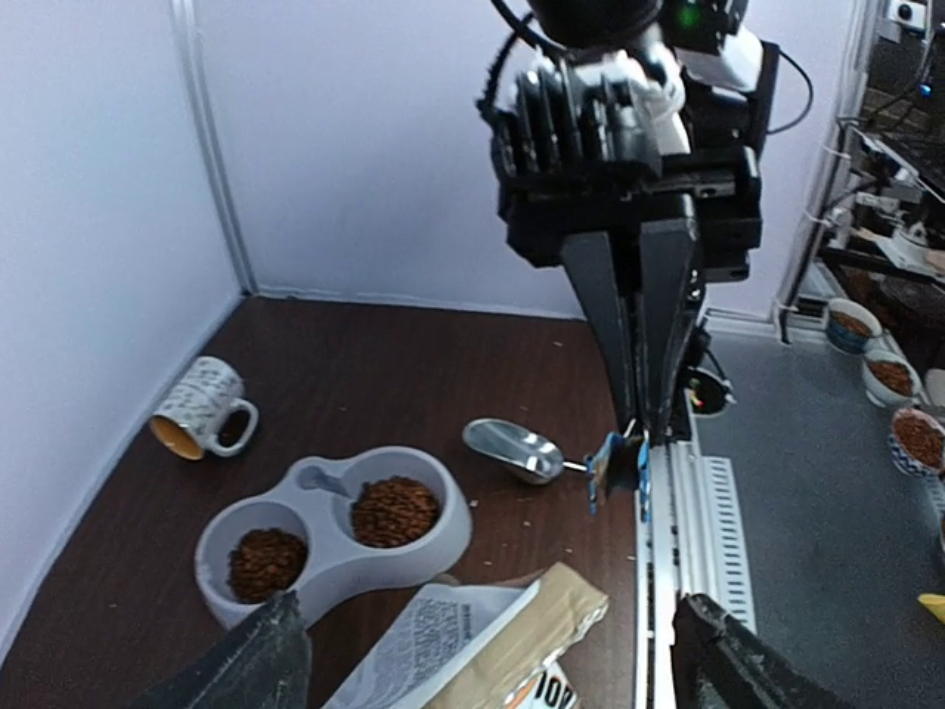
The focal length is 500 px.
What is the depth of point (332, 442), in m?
0.61
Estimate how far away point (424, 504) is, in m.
0.51
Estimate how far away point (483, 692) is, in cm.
17.7
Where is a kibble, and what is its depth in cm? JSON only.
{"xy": [394, 510], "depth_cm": 50.0}
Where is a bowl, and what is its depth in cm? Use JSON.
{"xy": [851, 343], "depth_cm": 69.7}
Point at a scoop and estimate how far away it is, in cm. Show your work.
Location: (536, 461)
Opposite edges: (472, 421), (559, 475)
Size in the image = sqrt((559 - 472)^2 + (475 - 421)^2) = 102 px
Real size ≈ 11.4 cm
Depth = focal length * real size / size in the image = 500 * 11.4 / 102 = 55.9 cm
